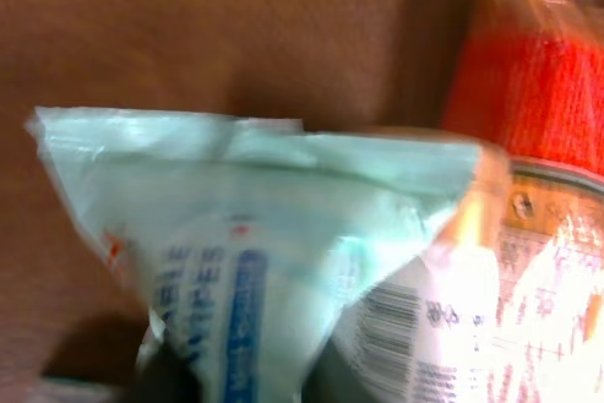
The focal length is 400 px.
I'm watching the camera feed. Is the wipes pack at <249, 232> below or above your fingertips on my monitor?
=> above
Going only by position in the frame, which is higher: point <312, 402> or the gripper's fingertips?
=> the gripper's fingertips
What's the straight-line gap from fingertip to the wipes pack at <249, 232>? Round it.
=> 3 cm
